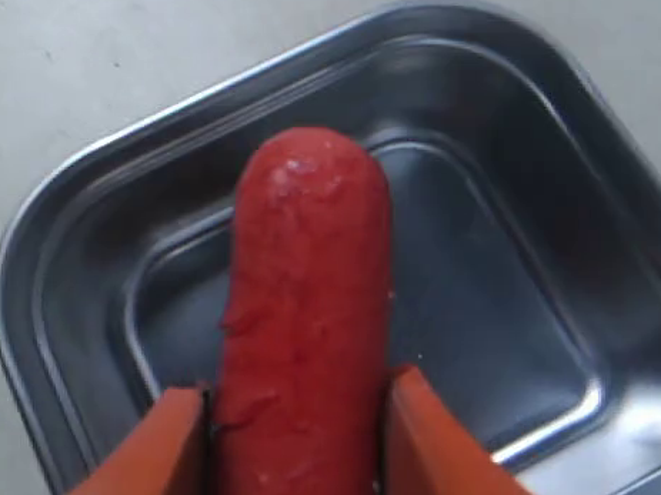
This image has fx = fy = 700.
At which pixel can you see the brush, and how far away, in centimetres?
I can't spot any brush.
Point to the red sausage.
x=301, y=363
